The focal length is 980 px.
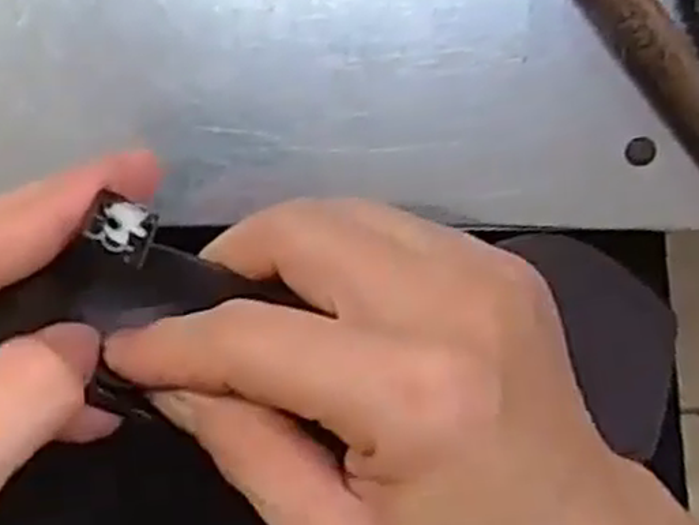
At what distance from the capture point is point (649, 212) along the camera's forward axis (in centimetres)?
38.4

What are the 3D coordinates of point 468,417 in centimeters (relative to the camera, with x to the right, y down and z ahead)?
(2.3, 3.1, 20.7)

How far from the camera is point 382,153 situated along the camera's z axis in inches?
14.16

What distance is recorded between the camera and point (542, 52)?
360 millimetres

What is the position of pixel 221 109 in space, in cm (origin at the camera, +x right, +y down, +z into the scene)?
(-4.5, -5.4, 34.3)

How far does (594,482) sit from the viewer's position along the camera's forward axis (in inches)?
9.34

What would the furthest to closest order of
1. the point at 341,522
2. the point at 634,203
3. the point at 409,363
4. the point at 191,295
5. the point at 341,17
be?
the point at 634,203, the point at 341,17, the point at 191,295, the point at 341,522, the point at 409,363

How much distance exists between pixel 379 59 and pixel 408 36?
0.01 m

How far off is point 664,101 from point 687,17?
33mm

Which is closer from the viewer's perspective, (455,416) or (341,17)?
(455,416)

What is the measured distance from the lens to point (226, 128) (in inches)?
13.50

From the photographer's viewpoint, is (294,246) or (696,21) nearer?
(294,246)

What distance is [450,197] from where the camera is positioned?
0.37 meters

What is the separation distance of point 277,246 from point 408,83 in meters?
0.14

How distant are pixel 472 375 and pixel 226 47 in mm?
179

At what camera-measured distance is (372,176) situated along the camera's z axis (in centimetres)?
36.0

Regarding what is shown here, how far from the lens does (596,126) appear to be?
0.37m

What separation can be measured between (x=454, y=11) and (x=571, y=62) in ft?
0.15

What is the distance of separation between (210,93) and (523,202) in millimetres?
122

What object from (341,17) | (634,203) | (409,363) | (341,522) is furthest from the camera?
(634,203)

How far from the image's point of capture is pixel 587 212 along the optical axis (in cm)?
38.0

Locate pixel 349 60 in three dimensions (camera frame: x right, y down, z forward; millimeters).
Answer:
(0, -71, 348)

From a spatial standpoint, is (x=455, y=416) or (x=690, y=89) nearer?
(x=455, y=416)
